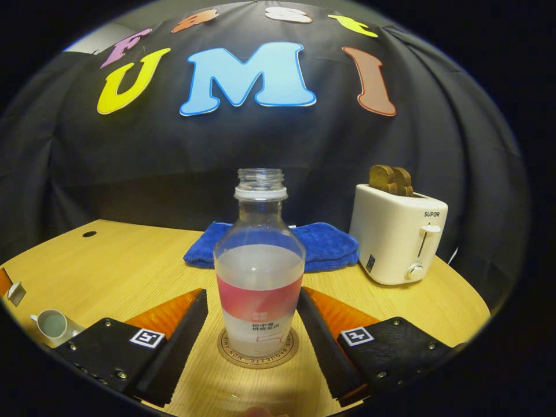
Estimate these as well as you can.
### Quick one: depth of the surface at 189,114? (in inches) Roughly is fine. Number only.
15

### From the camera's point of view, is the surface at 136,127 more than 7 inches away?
yes

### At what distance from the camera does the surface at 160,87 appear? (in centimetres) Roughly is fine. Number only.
34

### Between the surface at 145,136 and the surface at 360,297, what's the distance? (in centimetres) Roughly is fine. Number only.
65

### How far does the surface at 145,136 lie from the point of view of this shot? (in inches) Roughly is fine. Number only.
15

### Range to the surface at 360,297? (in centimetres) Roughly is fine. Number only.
23

